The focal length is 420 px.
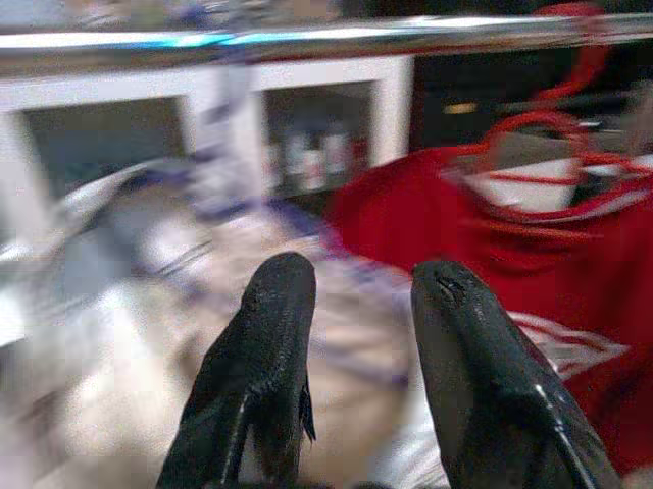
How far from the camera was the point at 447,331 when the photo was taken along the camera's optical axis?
0.240ft

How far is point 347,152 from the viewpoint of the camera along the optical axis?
3.123ft

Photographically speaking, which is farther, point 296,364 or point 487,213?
point 487,213

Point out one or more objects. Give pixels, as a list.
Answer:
- red hanger [551, 122]

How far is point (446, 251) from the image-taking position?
41.2cm

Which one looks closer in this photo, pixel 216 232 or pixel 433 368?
pixel 433 368

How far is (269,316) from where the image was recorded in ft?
0.237

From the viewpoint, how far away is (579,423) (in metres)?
0.060

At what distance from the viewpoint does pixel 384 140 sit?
900 millimetres

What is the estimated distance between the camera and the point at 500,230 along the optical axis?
0.392m

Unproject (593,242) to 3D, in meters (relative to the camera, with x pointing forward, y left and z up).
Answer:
(0.364, -0.235, 0.001)

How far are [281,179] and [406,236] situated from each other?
0.582 m

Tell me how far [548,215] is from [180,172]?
31.4cm

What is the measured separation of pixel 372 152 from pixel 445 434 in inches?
34.83

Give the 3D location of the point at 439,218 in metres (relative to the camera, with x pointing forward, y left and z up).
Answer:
(0.404, -0.108, 0.025)

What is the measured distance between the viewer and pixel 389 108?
0.870 meters

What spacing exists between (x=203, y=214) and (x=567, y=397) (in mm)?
223

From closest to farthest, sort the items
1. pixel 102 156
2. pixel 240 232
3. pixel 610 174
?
pixel 240 232, pixel 610 174, pixel 102 156
